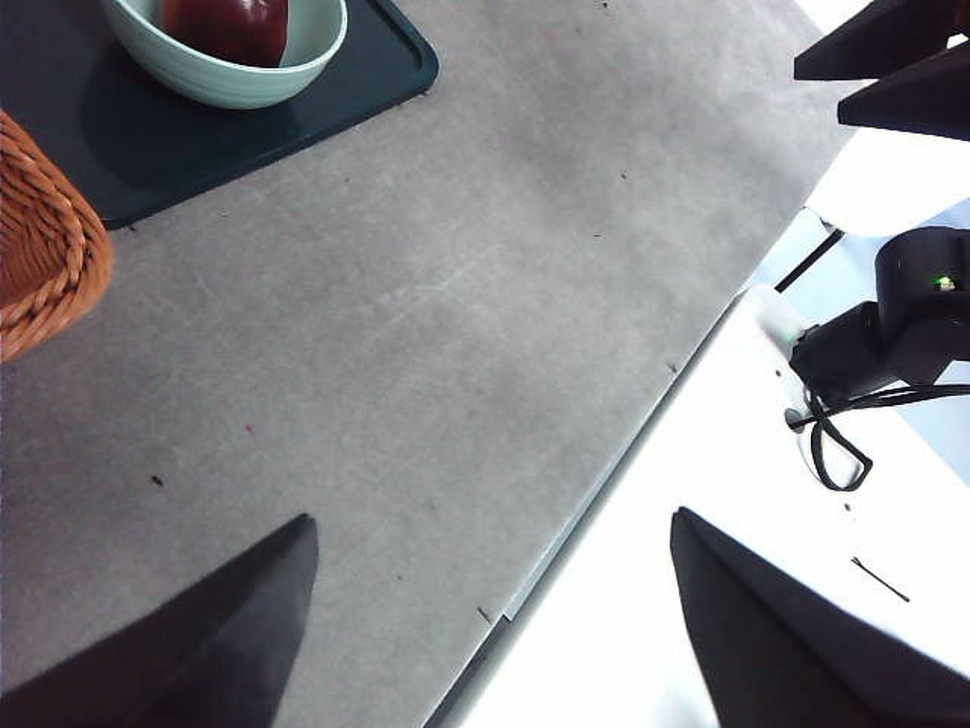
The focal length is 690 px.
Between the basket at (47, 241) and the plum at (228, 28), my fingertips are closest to the basket.
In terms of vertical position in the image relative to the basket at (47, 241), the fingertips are further down.
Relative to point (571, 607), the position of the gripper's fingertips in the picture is higher.
